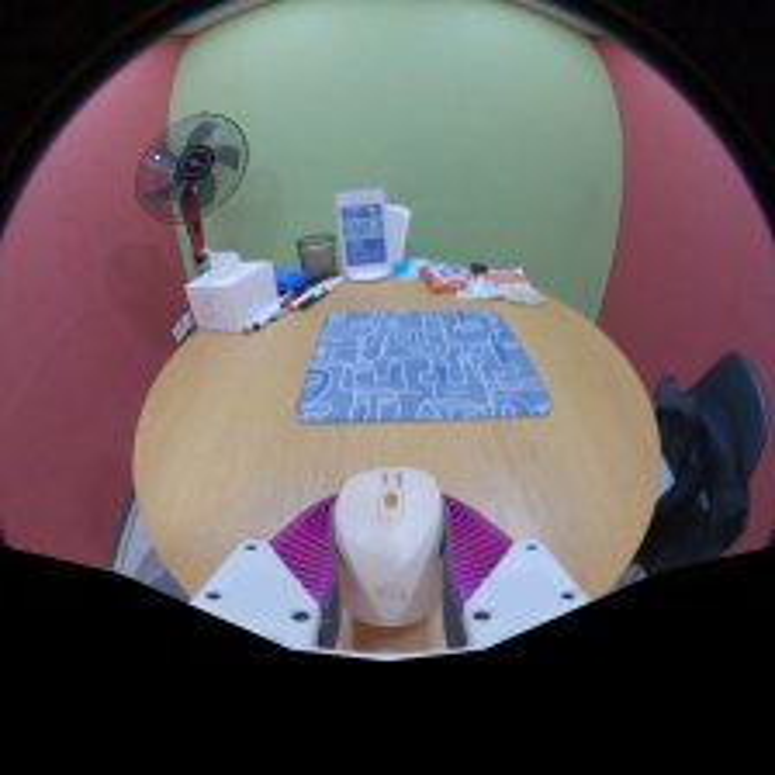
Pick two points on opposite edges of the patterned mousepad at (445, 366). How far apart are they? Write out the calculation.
Actual size ~ 29.9 cm
Opposite edges: (309, 366), (531, 366)
Apparent size = 531 - 309 = 222 px
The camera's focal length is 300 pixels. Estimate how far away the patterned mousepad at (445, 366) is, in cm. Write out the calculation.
Depth = focal length * actual size / apparent size = 300 * 29.9 / 222 = 40.4 cm
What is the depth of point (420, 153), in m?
1.021
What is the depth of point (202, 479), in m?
0.259
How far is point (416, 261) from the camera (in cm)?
72.0
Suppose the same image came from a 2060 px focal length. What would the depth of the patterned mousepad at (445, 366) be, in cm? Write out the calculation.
Depth = focal length * actual size / apparent size = 2060 * 29.9 / 222 = 277.5 cm
